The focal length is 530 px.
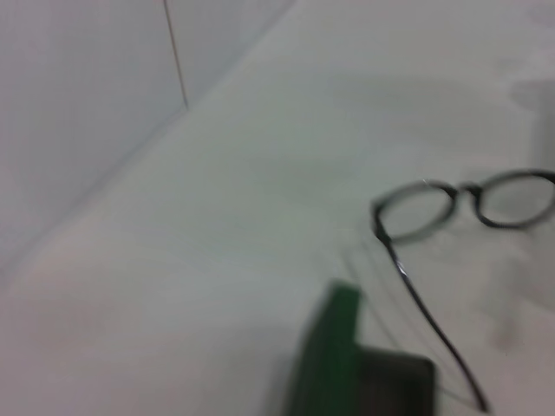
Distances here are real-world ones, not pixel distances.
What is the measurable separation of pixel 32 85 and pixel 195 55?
0.206m

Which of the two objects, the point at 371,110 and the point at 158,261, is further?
the point at 371,110

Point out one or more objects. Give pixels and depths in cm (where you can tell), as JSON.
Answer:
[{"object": "black glasses", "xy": [476, 194]}, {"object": "case", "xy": [348, 364], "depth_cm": 23.3}]

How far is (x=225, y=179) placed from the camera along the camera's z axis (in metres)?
0.451

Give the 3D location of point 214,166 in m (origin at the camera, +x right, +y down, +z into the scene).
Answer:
(-0.050, -0.039, 0.464)

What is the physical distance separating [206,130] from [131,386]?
0.864 ft

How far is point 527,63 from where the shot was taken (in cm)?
57.8

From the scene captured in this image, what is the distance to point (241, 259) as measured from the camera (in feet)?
1.262

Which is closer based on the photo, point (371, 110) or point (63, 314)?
point (63, 314)

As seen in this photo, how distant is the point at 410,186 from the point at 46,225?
291mm

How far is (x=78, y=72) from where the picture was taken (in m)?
0.389

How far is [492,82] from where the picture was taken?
55.3 centimetres

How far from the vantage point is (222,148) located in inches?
19.06

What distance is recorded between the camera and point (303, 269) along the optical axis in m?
0.377

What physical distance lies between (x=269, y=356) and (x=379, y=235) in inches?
5.22

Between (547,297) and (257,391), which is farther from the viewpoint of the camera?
(547,297)

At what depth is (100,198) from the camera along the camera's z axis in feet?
1.432

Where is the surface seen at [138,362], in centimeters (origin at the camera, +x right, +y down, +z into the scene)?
(-8.2, 9.3, 32.6)
